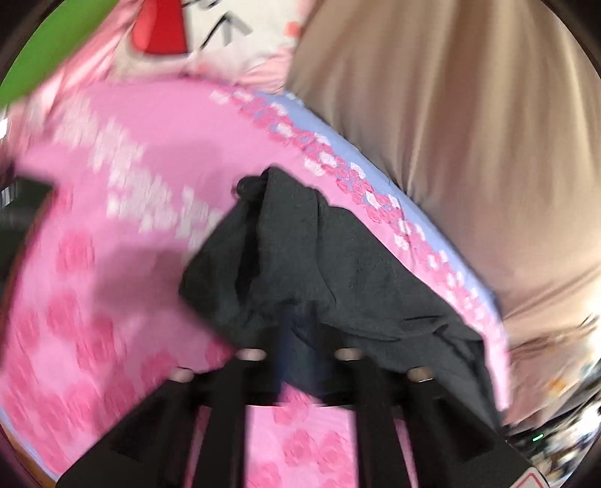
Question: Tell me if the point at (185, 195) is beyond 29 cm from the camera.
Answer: no

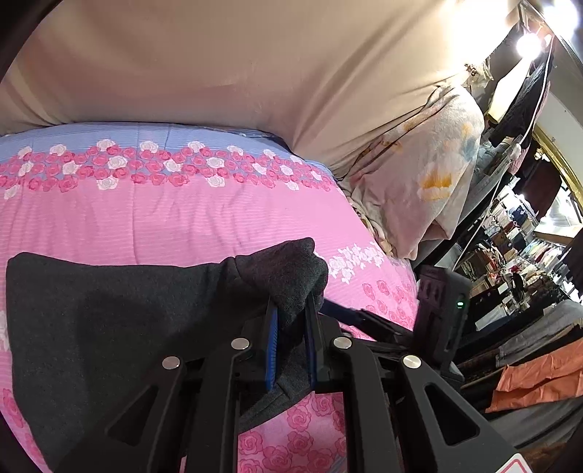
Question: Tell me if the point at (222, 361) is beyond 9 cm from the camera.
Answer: no

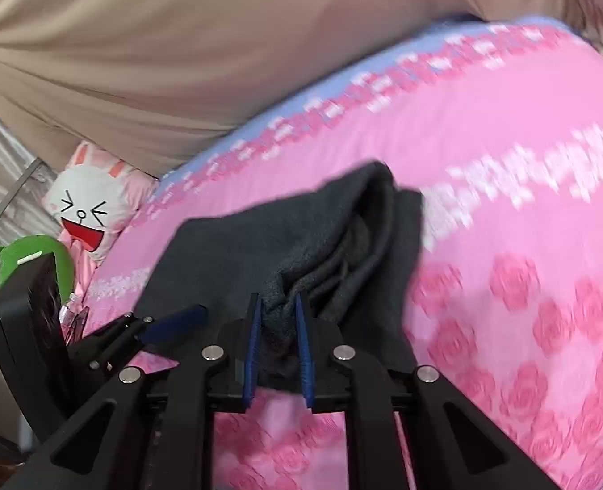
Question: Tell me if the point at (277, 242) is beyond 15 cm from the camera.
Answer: yes

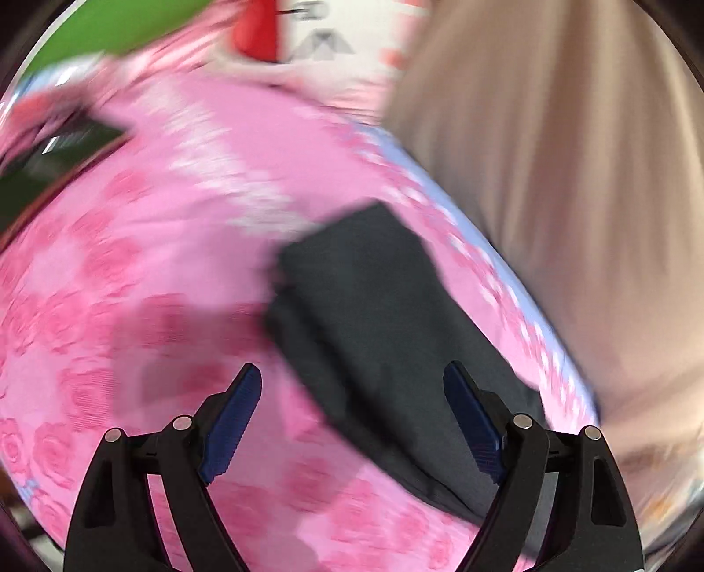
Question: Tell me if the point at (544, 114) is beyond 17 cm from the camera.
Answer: yes

